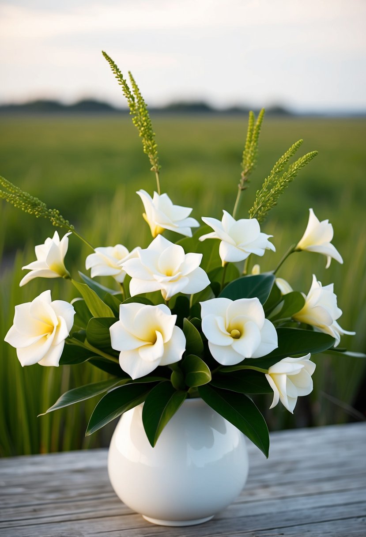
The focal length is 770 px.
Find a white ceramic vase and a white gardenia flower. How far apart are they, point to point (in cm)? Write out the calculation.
White ceramic vase: at (179, 465), depth ~ 88.4 cm
White gardenia flower: at (165, 270), depth ~ 81.1 cm
Difference across the image ~ 22.5 cm
Depth difference = 88.4 - 81.1 = 7.3 cm
Total distance = sqrt(difference across the image**2 + depth difference**2) = sqrt(22.5**2 + 7.3**2) = 23.7 cm
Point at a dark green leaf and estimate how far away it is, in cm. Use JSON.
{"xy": [295, 345], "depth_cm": 86.5}
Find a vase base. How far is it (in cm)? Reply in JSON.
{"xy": [177, 521], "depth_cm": 93.3}
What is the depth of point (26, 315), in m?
0.816
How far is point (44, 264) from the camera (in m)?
0.881
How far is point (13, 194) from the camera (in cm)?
84.7
